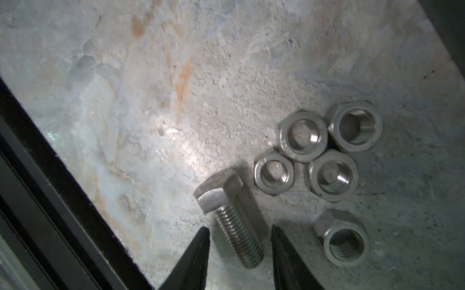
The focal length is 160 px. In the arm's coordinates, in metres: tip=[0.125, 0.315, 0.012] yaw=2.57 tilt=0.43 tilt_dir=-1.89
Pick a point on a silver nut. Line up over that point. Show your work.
Silver nut: at (339, 231)
Where the gripper would land: (236, 235)
Error right in the picture ≈ 0.057 m
Error up in the picture ≈ 0.005 m
Picture right, in the arm's axes = (cos(yaw), sin(yaw)) = (cos(2.57), sin(2.57)) = (-0.841, 0.541)
Picture up, in the arm's axes = (-sin(yaw), cos(yaw)) = (-0.541, -0.841)
Move = error right × picture right + error up × picture up = 0.057 × (-0.841, 0.541) + 0.005 × (-0.541, -0.841) = (-0.051, 0.027) m
New position = tip + move = (0.125, 0.315) + (-0.051, 0.027) = (0.074, 0.342) m
Distance to move = √((-0.051)² + 0.027²) = 0.058 m
Lined up to begin with (within 0.02 m)? 0.058 ≥ 0.02, so no
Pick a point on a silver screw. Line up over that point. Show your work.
Silver screw: at (215, 193)
Where the gripper would land: (236, 235)
Error right in the picture ≈ -0.008 m
Error up in the picture ≈ 0.028 m
Picture right, in the arm's axes = (cos(yaw), sin(yaw)) = (cos(2.57), sin(2.57)) = (-0.841, 0.541)
Picture up, in the arm's axes = (-sin(yaw), cos(yaw)) = (-0.541, -0.841)
Move = error right × picture right + error up × picture up = -0.008 × (-0.841, 0.541) + 0.028 × (-0.541, -0.841) = (-0.008, -0.028) m
New position = tip + move = (0.125, 0.315) + (-0.008, -0.028) = (0.117, 0.287) m
Distance to move = √((-0.008)² + (-0.028)²) = 0.029 m
Lined up to begin with (within 0.02 m)? 0.029 ≥ 0.02, so no
